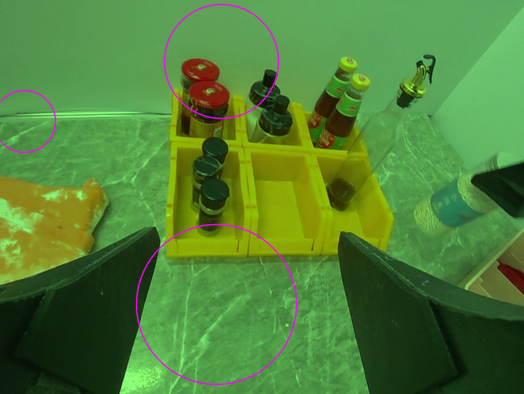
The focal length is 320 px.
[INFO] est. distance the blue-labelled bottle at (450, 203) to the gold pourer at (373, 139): 141 mm
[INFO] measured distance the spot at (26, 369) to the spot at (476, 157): 959 mm
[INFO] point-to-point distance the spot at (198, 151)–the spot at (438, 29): 576 mm
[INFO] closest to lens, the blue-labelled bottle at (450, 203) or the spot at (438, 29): the blue-labelled bottle at (450, 203)
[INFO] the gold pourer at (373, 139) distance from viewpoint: 485 mm
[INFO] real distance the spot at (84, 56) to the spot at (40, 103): 134 mm
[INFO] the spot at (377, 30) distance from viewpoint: 639 mm
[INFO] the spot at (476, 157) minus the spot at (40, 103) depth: 220 mm
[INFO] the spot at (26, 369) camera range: 69 mm
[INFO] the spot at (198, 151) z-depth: 529 mm
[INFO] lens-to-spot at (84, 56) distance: 537 mm
